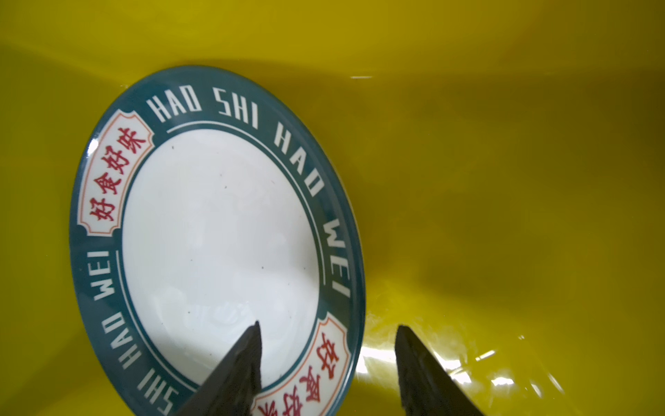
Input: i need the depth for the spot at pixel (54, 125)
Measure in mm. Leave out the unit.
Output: 145
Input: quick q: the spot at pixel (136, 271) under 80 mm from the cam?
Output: No.
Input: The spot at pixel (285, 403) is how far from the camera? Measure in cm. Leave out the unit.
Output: 11.8
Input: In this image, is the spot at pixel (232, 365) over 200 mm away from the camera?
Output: No.
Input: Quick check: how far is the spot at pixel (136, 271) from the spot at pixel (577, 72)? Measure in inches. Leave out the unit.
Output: 10.2
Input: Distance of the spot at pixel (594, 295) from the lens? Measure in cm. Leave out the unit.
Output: 9.6
